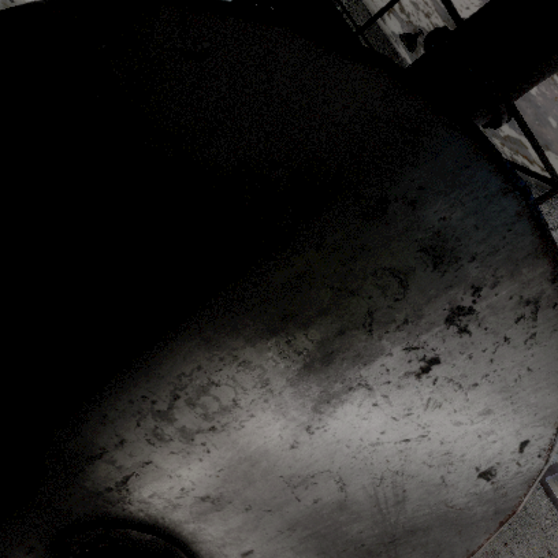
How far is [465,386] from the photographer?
2038mm

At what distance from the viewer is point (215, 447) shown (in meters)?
2.17

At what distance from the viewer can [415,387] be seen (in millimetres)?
2033

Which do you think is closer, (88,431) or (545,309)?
(545,309)

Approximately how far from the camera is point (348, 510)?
2.41 meters

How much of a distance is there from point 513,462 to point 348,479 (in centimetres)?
78

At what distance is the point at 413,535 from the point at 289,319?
1.50 metres

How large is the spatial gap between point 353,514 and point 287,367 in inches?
39.7

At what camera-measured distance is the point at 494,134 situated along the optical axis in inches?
496

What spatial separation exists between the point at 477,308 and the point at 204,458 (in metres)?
1.43

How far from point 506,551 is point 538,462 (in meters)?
6.30

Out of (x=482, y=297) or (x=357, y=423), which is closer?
(x=482, y=297)

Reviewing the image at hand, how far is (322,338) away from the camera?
74.4 inches

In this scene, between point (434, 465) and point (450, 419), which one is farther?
point (434, 465)

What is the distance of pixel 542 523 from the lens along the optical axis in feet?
23.8

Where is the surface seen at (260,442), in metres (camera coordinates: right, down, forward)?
(-0.10, 0.77, 2.16)

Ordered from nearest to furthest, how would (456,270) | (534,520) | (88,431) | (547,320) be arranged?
(456,270)
(547,320)
(88,431)
(534,520)

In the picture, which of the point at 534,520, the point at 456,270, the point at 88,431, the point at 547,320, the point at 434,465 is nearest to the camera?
the point at 456,270

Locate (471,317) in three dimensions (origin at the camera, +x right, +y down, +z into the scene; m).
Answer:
(0.77, 0.15, 1.87)

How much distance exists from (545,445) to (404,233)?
1.31 meters

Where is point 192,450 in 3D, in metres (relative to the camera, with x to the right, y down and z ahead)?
(-0.43, 0.82, 2.18)

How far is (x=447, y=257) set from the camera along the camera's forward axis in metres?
1.73

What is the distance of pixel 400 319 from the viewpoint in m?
1.86
